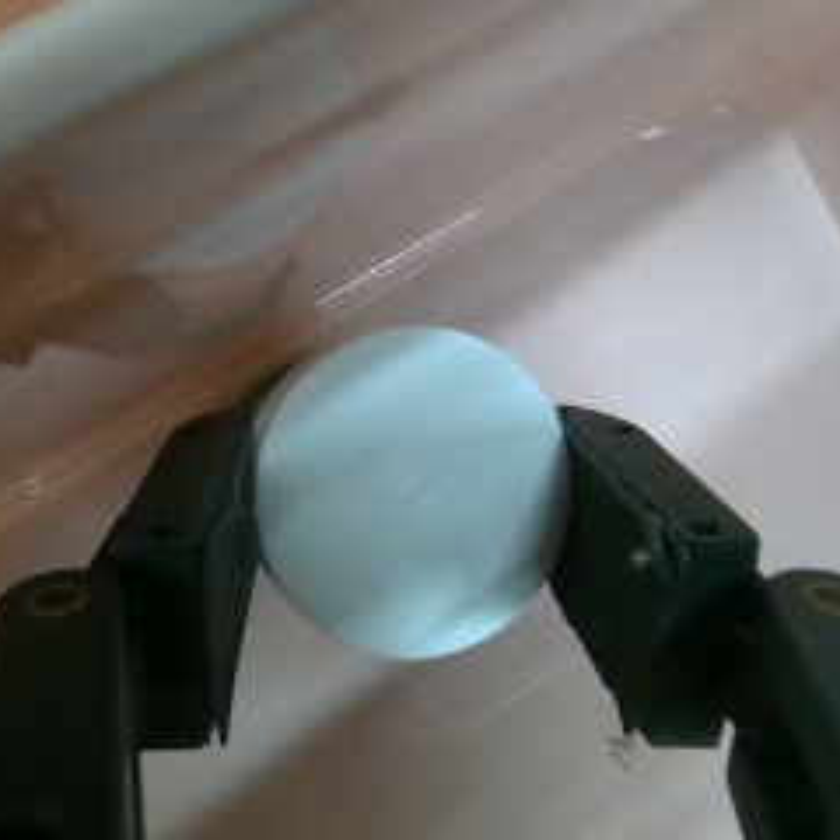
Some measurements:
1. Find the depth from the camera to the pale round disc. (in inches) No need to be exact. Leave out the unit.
4
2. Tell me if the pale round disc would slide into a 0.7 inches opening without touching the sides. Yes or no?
no
